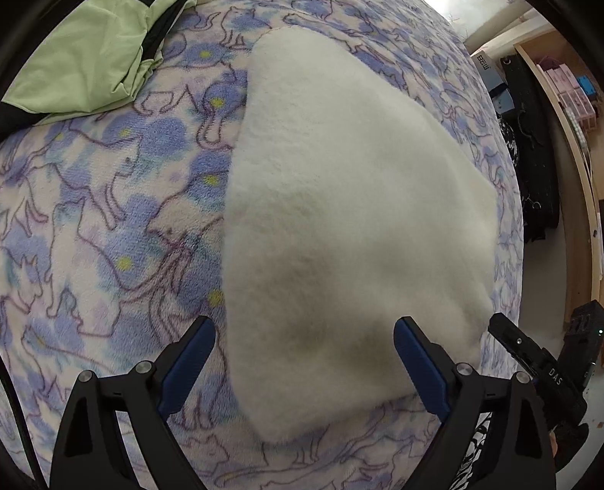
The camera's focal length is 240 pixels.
**Which one is more in the foreground, the point at (198, 76) or the point at (399, 352)? Answer in JSON.**
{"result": "point at (399, 352)"}

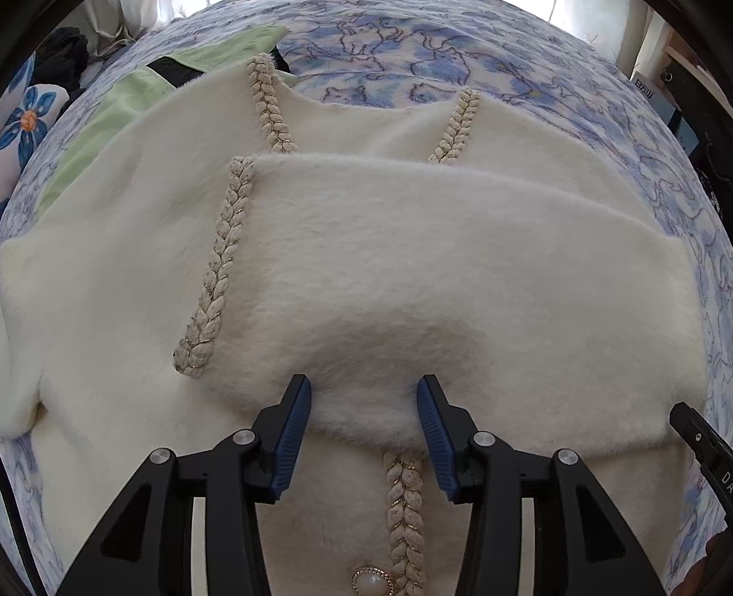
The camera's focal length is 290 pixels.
**Which one is more in the foreground, the point at (260, 208) or the point at (287, 113)? Answer in JSON.**
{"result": "point at (260, 208)"}

